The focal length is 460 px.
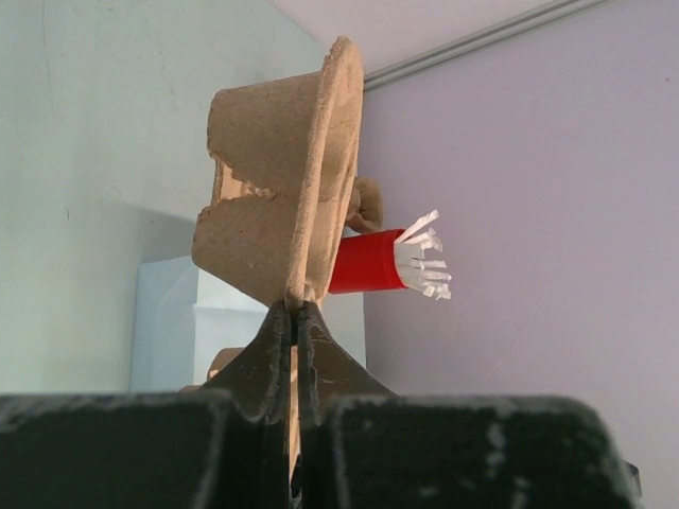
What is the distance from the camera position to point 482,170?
94.8 centimetres

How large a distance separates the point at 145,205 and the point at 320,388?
0.53 metres

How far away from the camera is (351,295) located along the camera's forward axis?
0.94 m

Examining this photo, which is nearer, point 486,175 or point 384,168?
point 486,175

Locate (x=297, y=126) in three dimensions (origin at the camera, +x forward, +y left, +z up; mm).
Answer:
(133, 13, 37)

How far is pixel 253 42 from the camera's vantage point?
30.02 inches

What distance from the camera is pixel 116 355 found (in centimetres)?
49.0

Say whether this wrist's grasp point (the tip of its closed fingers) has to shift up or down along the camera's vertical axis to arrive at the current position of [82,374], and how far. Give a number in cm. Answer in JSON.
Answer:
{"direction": "down", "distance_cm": 10.8}

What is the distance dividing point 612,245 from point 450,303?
299 mm

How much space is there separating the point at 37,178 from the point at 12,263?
0.299 feet

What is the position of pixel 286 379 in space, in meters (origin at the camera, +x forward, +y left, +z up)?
(0.087, 0.010, -0.024)

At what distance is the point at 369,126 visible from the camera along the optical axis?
110.4 cm

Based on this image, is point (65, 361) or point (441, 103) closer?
point (65, 361)

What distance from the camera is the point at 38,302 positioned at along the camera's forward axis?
0.42 meters

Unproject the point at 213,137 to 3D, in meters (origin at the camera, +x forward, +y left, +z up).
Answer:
(0.156, 0.044, 0.041)

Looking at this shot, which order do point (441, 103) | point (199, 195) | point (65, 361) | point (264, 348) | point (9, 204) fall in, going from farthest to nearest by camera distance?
1. point (441, 103)
2. point (199, 195)
3. point (65, 361)
4. point (9, 204)
5. point (264, 348)

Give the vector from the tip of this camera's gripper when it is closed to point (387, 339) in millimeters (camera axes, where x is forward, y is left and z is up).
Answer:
(864, -118, -169)

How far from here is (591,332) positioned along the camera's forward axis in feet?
2.67

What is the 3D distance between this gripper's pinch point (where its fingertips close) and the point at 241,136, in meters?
0.06

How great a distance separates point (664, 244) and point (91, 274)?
849mm

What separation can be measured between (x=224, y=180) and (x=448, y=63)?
0.98 metres

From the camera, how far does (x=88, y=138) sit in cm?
48.9

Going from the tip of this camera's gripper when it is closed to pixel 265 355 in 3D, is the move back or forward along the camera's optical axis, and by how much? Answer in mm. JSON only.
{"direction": "back", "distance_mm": 53}

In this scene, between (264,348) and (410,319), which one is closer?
(264,348)

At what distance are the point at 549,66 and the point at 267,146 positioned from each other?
0.93 metres

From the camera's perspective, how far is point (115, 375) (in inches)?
19.13

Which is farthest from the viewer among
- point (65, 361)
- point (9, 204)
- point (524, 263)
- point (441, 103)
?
point (441, 103)
